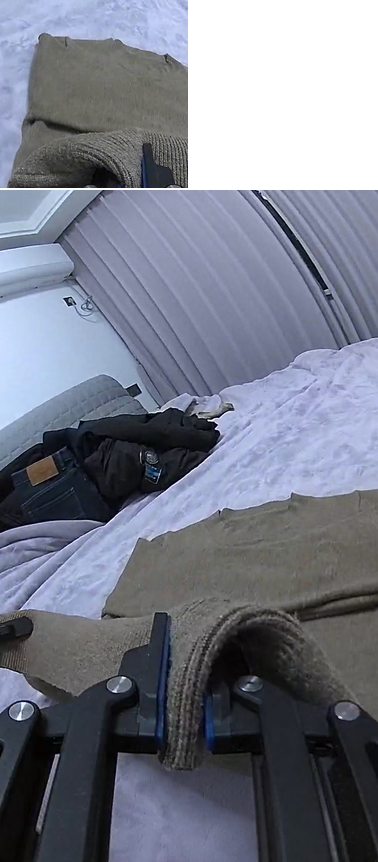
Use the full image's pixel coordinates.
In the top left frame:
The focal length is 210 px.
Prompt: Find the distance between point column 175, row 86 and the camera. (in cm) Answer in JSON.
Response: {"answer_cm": 39.4}

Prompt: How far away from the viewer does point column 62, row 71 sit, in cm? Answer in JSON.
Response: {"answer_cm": 32.9}

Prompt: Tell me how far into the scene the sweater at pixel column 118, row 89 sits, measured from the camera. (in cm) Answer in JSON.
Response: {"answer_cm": 33.7}

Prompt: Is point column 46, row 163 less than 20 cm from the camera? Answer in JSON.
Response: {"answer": true}

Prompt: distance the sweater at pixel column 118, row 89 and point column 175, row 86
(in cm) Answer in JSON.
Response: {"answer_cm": 13.5}

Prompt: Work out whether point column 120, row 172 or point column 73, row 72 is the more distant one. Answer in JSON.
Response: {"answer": "point column 73, row 72"}

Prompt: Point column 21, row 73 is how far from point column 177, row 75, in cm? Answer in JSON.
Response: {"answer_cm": 31.5}

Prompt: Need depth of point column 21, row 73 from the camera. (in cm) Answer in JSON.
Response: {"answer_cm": 31.9}

